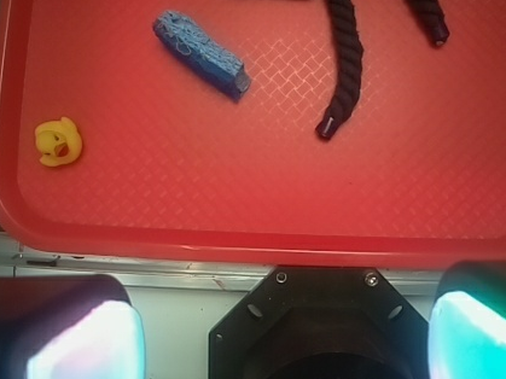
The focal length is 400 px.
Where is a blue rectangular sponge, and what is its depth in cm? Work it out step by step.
Position in the image: (198, 53)
Opposite edges: (159, 18), (246, 90)
Size in the image = √((246 - 159)² + (90 - 18)²) = 113 px
Actual size ≈ 7.5 cm
Distance from the camera = focal length × actual size / size in the image = 400 × 7.5 / 113 = 26.5 cm
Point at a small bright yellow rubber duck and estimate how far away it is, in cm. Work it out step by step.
Position in the image: (59, 143)
Opposite edges: (36, 149), (80, 136)
Size in the image = √((80 - 36)² + (149 - 136)²) = 46 px
Actual size ≈ 2.9 cm
Distance from the camera = focal length × actual size / size in the image = 400 × 2.9 / 46 = 25.2 cm
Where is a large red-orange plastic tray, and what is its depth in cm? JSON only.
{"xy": [271, 220], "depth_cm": 27.8}
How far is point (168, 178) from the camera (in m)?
0.282
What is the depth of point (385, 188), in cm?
27.8
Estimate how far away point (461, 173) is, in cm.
27.8
